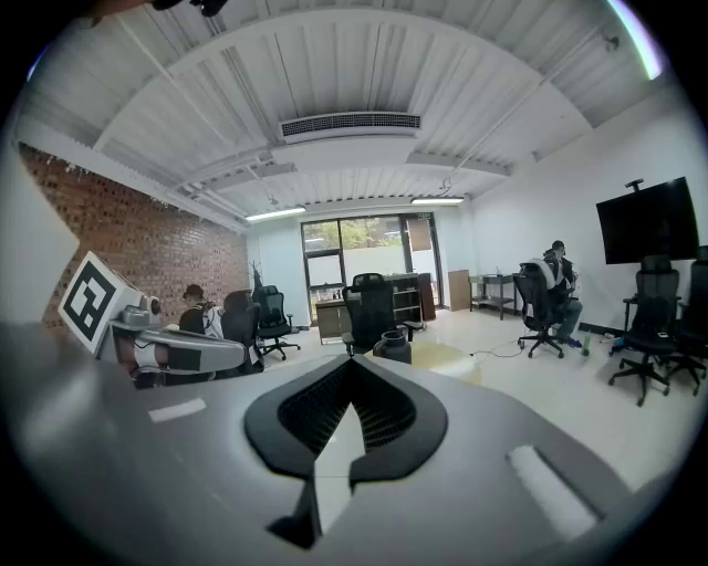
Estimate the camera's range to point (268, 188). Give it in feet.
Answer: 8.3 feet
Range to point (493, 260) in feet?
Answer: 10.1 feet
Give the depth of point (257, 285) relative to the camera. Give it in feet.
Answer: 10.9 feet
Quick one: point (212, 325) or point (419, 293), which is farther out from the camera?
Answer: point (419, 293)
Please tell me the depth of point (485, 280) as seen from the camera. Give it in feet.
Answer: 10.4 feet
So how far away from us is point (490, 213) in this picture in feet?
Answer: 9.8 feet
